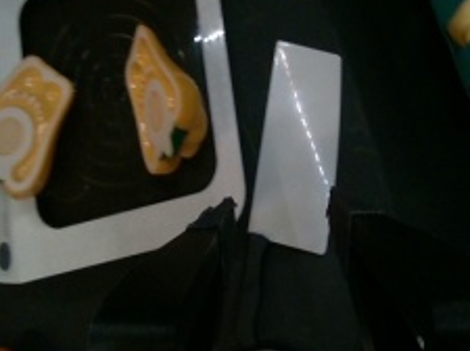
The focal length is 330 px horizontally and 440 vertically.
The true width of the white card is 5cm.
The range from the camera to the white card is 21cm.
